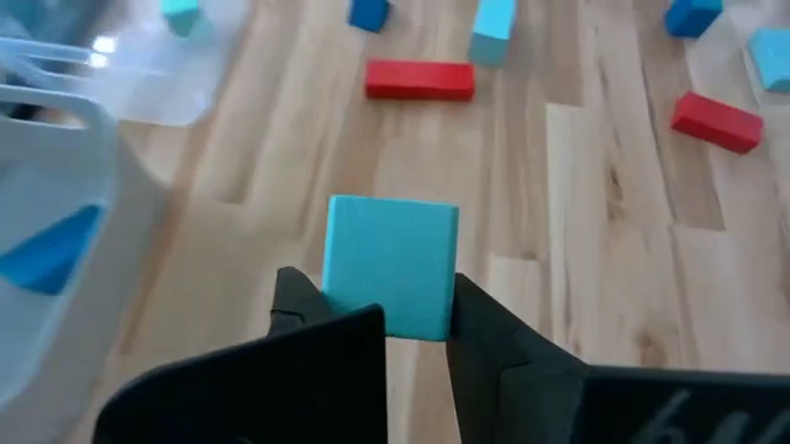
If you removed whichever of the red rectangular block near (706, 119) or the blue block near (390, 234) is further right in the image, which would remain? the blue block
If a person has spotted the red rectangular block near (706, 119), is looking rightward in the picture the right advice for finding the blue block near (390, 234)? no
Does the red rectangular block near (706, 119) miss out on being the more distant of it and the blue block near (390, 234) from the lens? no
